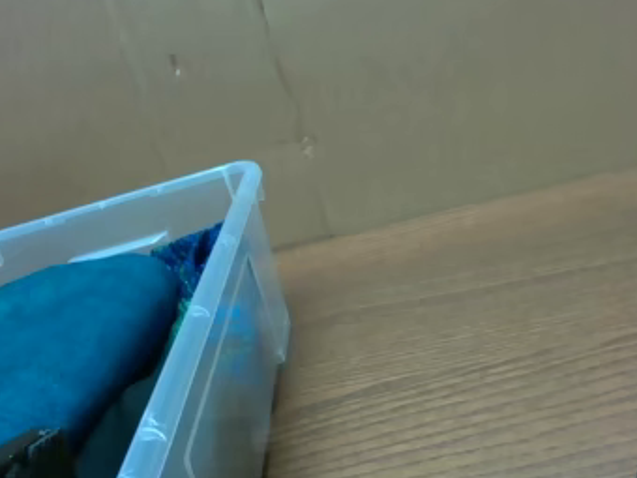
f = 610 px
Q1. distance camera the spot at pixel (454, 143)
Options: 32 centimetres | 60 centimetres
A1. 60 centimetres

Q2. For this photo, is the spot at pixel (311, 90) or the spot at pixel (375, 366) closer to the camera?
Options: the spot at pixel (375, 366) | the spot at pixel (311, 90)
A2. the spot at pixel (375, 366)

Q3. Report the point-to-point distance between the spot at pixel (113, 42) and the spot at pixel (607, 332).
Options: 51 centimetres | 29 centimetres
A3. 51 centimetres

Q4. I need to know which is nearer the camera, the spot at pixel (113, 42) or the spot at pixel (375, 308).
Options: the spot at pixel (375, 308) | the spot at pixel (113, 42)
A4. the spot at pixel (375, 308)

